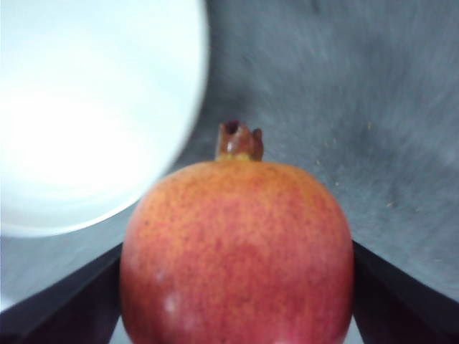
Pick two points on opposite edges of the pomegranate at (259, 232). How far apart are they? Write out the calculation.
Physical size ≈ 6.5 cm
Edges: (126, 232), (349, 232)
Size in the image = 349 − 126 = 223 px
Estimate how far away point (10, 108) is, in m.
0.187
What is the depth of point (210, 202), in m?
0.085
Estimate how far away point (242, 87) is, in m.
0.178
